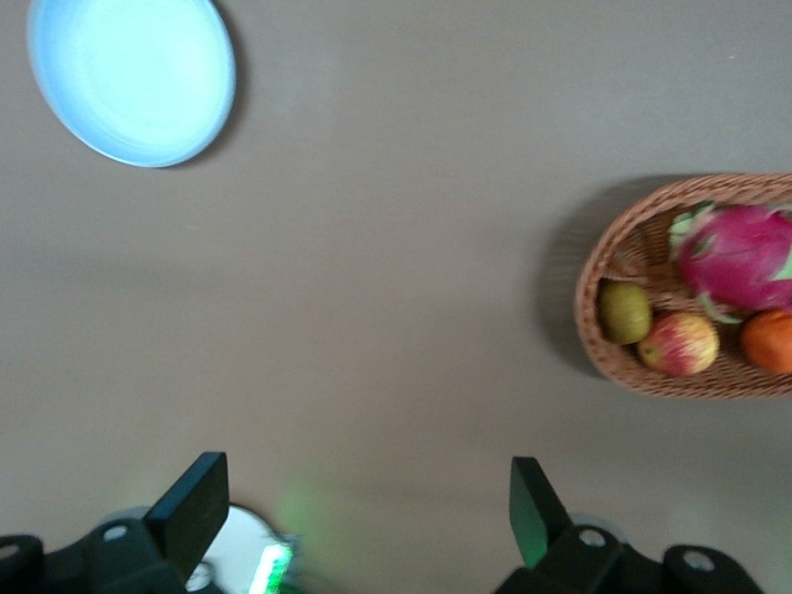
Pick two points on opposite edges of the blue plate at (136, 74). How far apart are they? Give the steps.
True size ≈ 19.6 cm
Opposite edges: (38, 83), (234, 83)
Size in pixels = 234 − 38 = 196 px
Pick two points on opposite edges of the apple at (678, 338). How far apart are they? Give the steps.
True size ≈ 6.7 cm
Opposite edges: (678, 312), (678, 375)
Size in pixels = 375 − 312 = 63 px
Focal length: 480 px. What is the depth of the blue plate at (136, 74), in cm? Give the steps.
Distance = focal length × true size / size in pixels = 480 × 19.6 / 196 = 48.0 cm
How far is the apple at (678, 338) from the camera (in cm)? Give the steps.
Distance = focal length × true size / size in pixels = 480 × 6.7 / 63 = 51.0 cm
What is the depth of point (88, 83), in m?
0.494
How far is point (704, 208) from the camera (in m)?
0.461
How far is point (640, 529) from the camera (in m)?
0.673
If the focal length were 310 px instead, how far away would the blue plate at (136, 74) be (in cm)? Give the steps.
Distance = focal length × true size / size in pixels = 310 × 19.6 / 196 = 31.0 cm
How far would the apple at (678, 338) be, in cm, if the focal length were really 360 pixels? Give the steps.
Distance = focal length × true size / size in pixels = 360 × 6.7 / 63 = 38.3 cm
